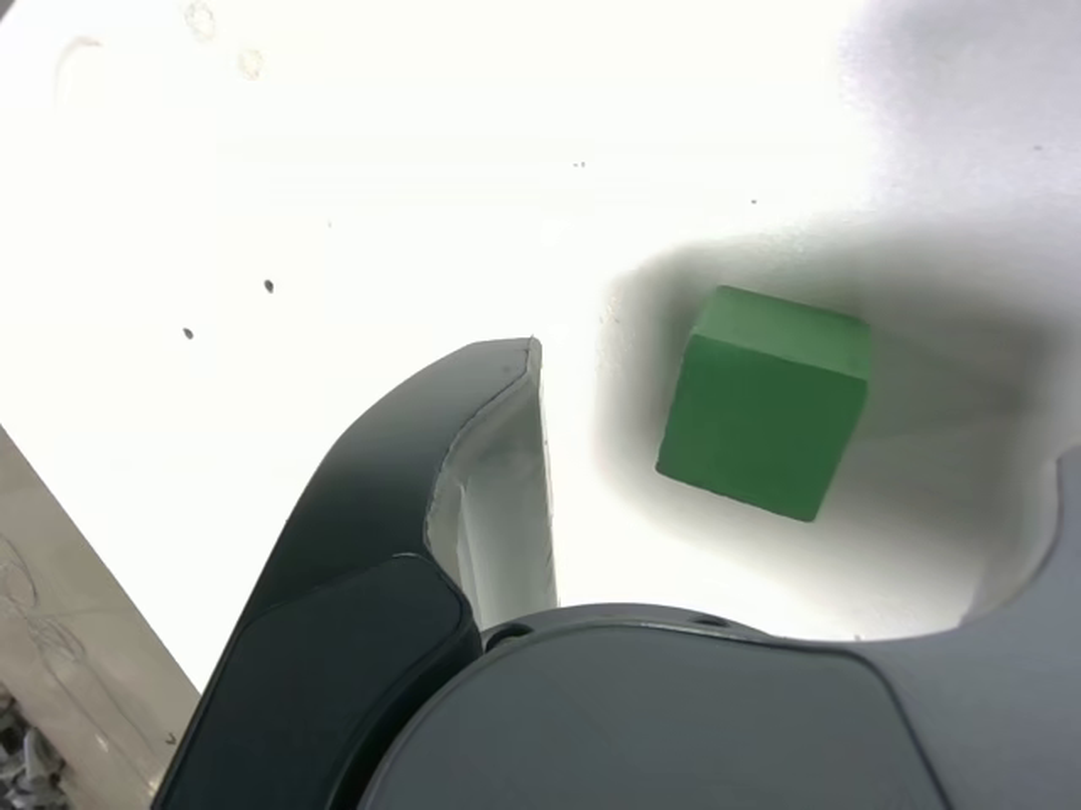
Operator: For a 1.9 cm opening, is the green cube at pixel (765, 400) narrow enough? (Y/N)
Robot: N
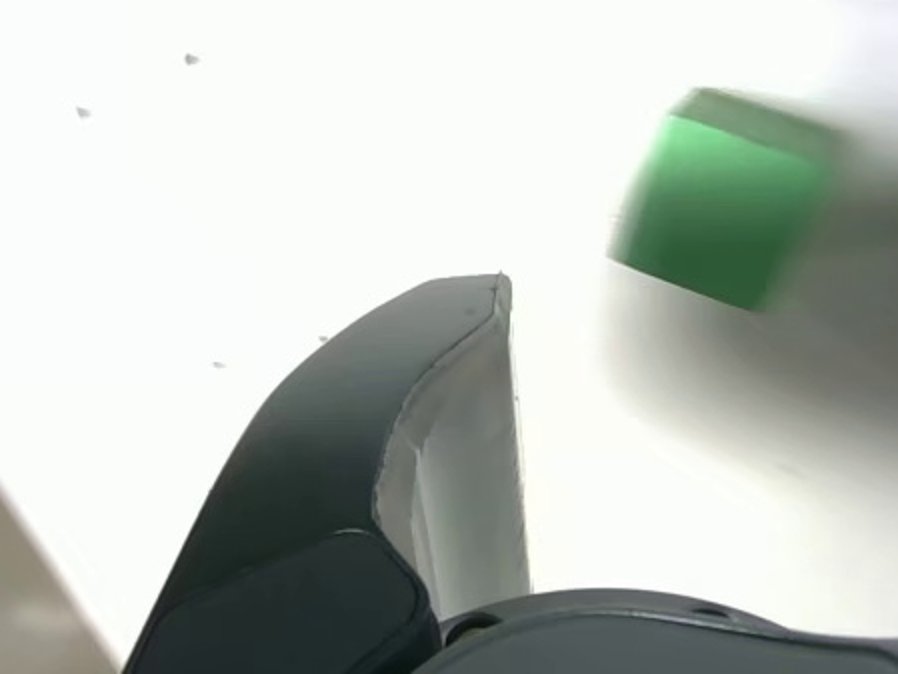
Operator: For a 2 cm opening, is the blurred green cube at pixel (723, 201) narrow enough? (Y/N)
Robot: N
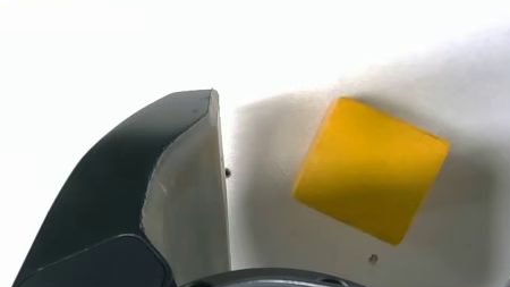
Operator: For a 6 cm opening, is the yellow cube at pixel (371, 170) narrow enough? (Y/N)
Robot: Y
